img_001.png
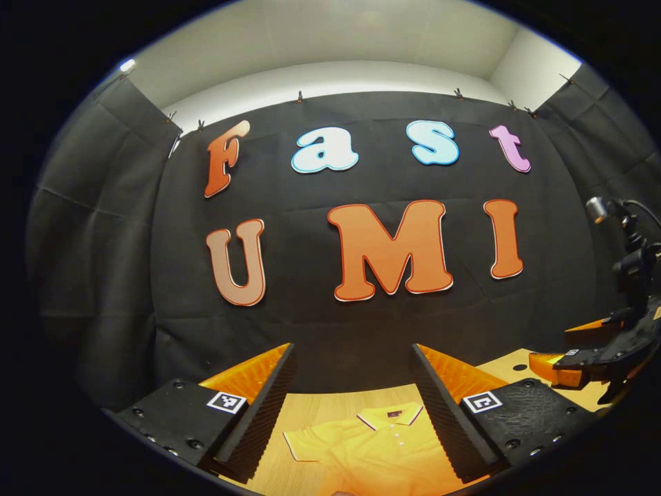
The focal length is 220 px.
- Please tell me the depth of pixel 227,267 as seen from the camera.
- About 70.8cm
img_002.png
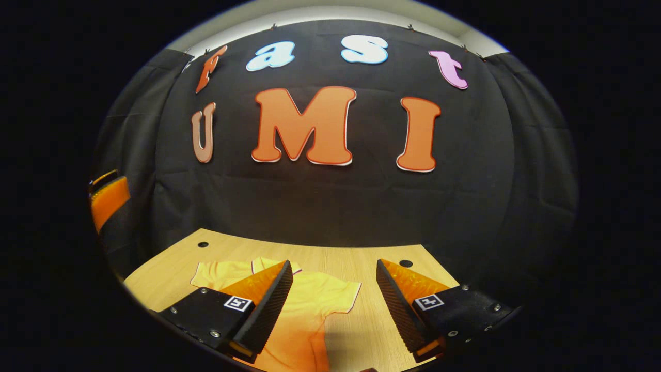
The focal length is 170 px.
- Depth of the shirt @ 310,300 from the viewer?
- About 32.9cm
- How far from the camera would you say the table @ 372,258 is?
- About 54.5cm
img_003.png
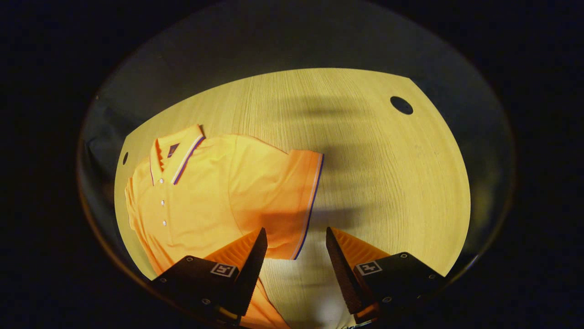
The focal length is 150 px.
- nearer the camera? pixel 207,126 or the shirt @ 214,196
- The shirt @ 214,196
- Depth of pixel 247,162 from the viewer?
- About 18.2cm
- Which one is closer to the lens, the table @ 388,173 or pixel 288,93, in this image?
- The table @ 388,173
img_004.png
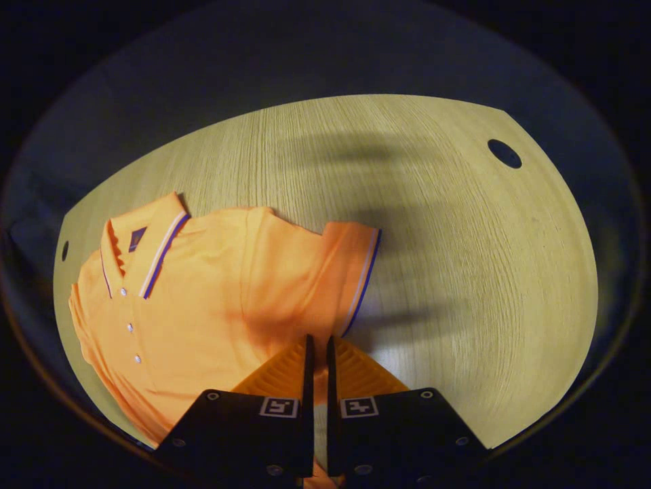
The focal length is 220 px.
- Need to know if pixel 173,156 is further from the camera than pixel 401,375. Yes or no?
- Yes
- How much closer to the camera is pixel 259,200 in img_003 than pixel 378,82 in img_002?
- 26.3cm
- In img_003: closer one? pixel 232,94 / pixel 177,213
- Pixel 177,213
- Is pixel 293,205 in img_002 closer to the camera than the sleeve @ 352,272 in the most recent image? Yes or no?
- No
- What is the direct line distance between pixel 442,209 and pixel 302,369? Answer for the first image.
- About 77.7cm
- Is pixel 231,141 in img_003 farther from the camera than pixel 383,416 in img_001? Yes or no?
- No
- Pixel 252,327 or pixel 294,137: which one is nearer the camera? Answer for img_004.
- Pixel 252,327
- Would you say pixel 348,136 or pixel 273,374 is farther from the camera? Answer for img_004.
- Pixel 348,136
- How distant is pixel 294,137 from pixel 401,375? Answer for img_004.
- About 26.9cm
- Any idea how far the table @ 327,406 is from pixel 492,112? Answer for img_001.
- About 151.7cm
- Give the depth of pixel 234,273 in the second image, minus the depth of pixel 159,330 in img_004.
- 22.4cm
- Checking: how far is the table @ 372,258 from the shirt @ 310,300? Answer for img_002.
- About 29.6cm
